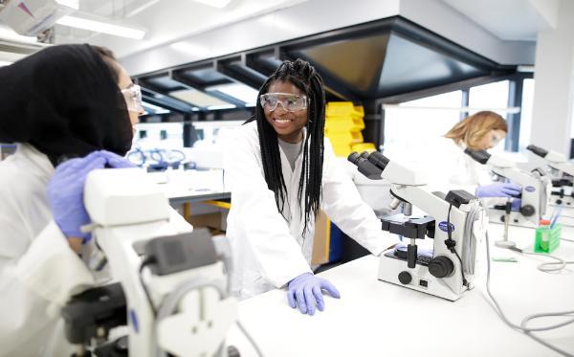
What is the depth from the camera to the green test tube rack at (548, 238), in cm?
158.0
